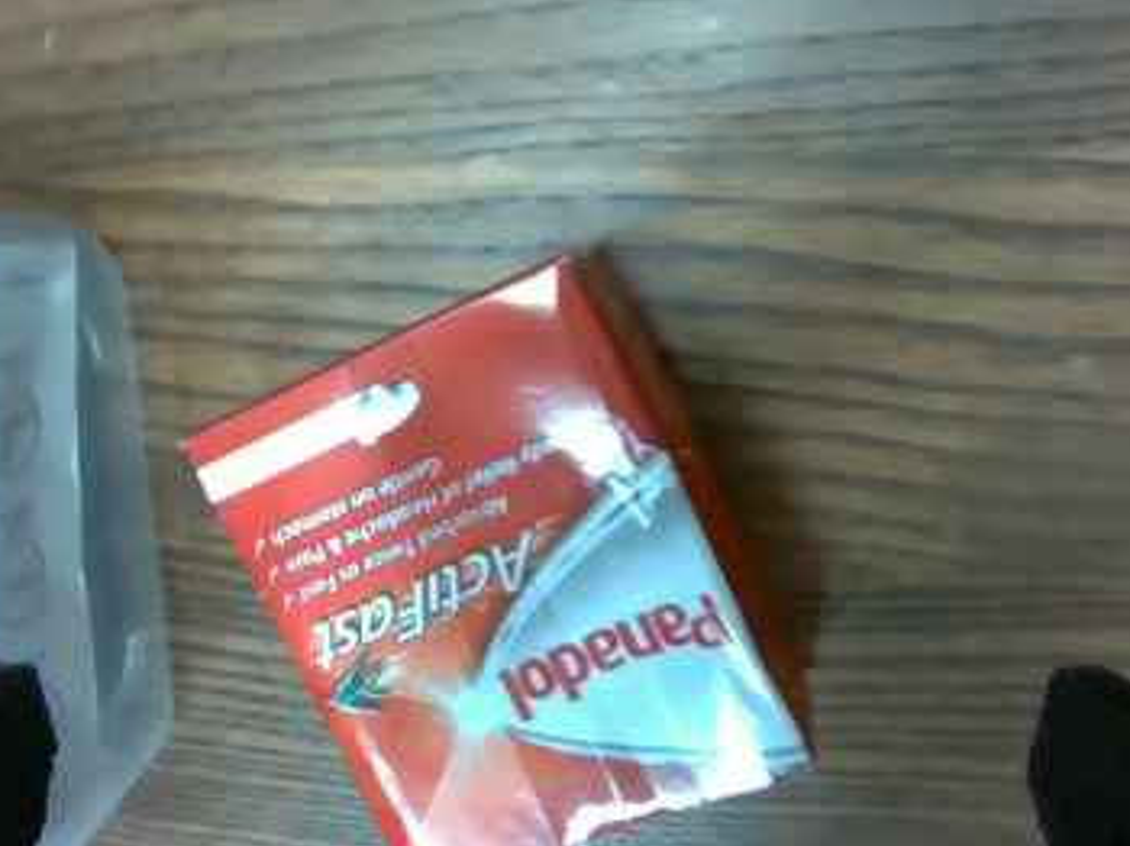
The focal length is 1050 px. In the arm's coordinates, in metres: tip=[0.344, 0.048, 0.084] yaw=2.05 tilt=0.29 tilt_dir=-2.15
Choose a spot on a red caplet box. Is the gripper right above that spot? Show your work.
Red caplet box: at (476, 511)
Going straight down, the gripper lands at: (587, 510)
Error right in the picture ≈ -0.017 m
Error up in the picture ≈ -0.002 m
Picture right, in the arm's axes = (cos(yaw), sin(yaw)) = (cos(2.05), sin(2.05)) = (-0.461, 0.887)
Picture up, in the arm's axes = (-sin(yaw), cos(yaw)) = (-0.887, -0.461)
Move = error right × picture right + error up × picture up = -0.017 × (-0.461, 0.887) + (-0.002) × (-0.887, -0.461) = (0.010, -0.014) m
Goal = tip + move = (0.344, 0.048) + (0.010, -0.014) = (0.354, 0.034) m
Length of the move = √(0.010² + (-0.014)²) = 0.017 m
Lined up (within 0.02 m)? 0.017 < 0.02, so yes
